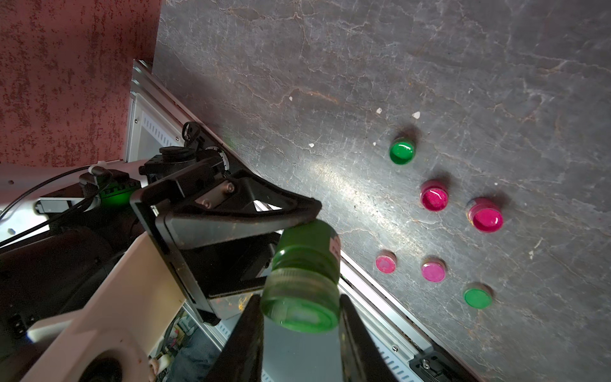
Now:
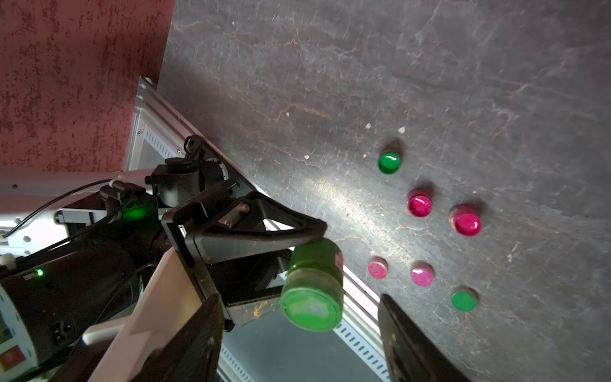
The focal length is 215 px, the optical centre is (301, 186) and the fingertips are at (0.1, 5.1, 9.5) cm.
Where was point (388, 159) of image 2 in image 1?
[401, 148]
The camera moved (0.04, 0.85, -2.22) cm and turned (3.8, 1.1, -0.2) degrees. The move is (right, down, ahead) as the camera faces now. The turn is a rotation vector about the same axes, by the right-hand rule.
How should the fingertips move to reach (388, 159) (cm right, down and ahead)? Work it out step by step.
In image 1: (401, 148)
Lens distortion: small
Without the rotation = (401, 148) rotated by (-3.8, -1.1, 0.2) degrees = (395, 163)
Shift in x = 395 - 388 = 7 px, too small to triangulate
Depth by eye ≈ 30.5 cm
Right of the camera ≈ 12.4 cm
Down from the camera ≈ -3.6 cm
From the fingertips = (right, down, depth) - fingertips = (12.4, -3.6, 30.5) - (0.1, 5.1, 9.5) = (12.3, -8.7, 21.0) cm
Between the fingers? no
